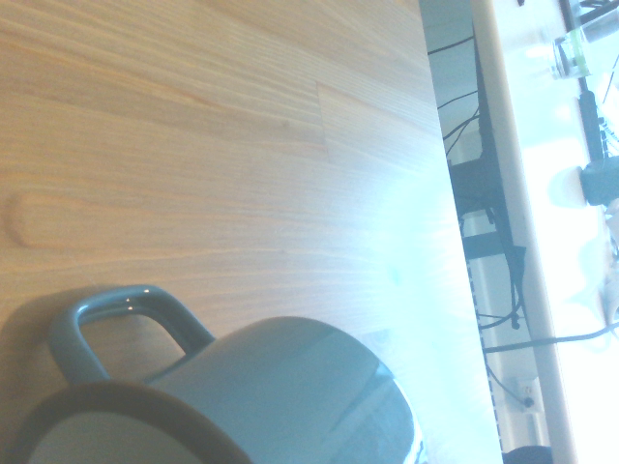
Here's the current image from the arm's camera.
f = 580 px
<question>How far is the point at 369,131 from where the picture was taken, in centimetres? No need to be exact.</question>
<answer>Its depth is about 36 centimetres.</answer>
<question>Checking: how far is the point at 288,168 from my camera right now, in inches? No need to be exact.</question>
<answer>Looks like 11 inches.</answer>
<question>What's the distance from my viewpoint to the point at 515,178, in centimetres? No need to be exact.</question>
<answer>It's roughly 60 centimetres from the lens.</answer>
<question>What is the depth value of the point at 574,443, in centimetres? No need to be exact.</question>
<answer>It's about 58 centimetres away.</answer>
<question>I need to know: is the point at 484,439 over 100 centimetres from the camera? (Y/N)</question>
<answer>N</answer>
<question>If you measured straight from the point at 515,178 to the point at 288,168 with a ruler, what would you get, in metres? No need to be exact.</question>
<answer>It comes to 0.39 metres.</answer>
